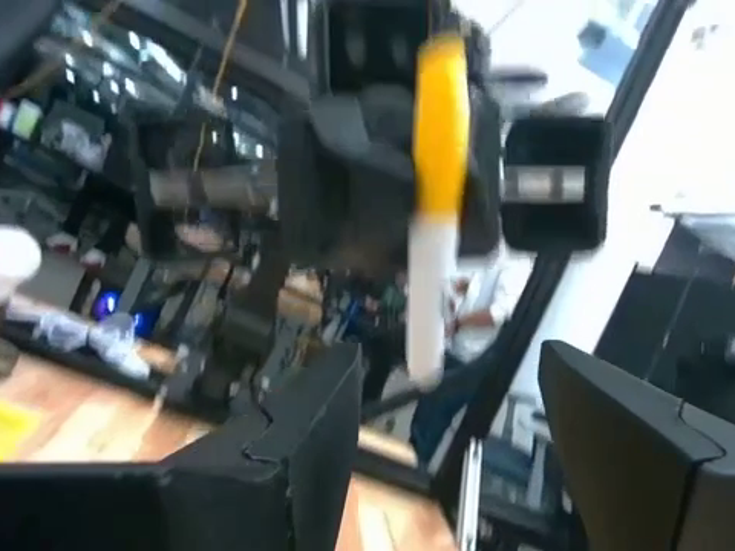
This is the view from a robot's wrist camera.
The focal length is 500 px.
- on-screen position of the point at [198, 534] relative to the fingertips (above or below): below
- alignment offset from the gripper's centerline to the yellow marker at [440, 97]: 3 millimeters left and 56 millimeters up
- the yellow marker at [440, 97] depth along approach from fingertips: 27 millimeters
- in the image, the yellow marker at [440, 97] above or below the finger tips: above
